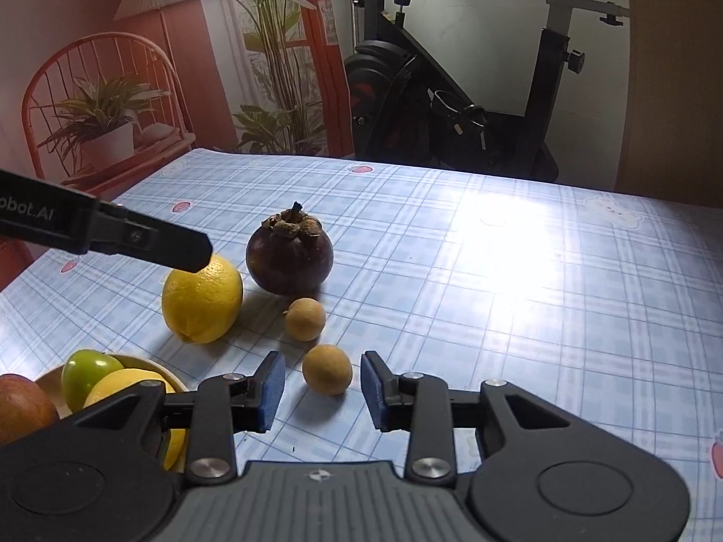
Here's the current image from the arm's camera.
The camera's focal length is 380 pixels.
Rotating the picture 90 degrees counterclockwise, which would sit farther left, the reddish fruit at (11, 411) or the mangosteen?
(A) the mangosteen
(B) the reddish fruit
(A)
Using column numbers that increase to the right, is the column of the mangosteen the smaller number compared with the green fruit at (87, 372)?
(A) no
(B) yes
(A)
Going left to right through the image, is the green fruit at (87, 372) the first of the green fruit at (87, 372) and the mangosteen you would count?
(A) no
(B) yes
(B)
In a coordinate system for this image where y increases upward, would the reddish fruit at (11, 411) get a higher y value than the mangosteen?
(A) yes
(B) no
(B)
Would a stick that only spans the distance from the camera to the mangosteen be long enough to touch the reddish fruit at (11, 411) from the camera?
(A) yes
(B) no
(A)
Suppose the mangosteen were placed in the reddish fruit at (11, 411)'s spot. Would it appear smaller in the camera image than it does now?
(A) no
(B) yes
(A)
